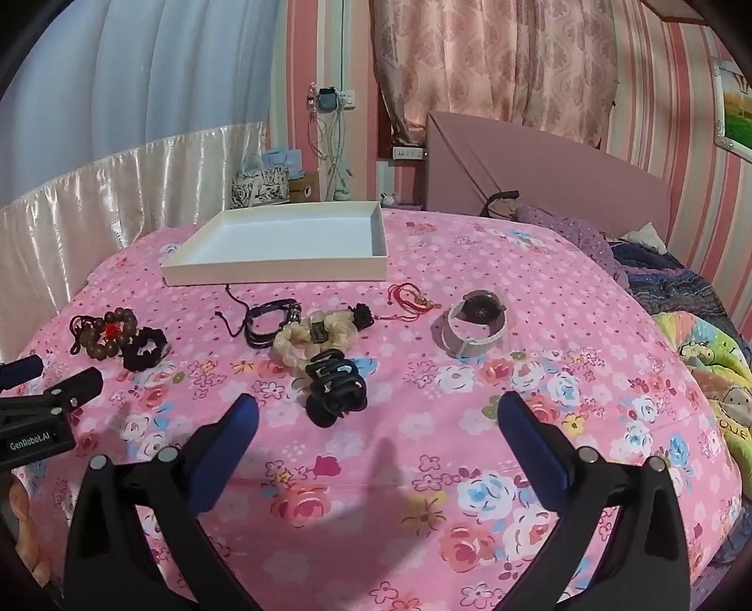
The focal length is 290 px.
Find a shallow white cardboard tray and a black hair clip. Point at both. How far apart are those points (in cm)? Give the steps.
Shallow white cardboard tray: pixel (311, 240), depth ≈ 46.6 cm
Black hair clip: pixel (338, 387), depth ≈ 18.4 cm
Gap across the image ≈ 18.4 cm
Depth gap = 46.6 − 18.4 = 28.2 cm
Straight-line distance = √(gap across the image² + depth gap²) = √(18.4² + 28.2²) = 33.7 cm
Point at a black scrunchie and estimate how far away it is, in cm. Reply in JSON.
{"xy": [134, 361], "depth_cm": 22.0}
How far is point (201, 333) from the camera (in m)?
0.28
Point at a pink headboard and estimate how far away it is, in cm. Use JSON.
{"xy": [479, 158], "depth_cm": 120.3}
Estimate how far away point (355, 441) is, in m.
0.19
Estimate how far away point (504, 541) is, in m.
0.12
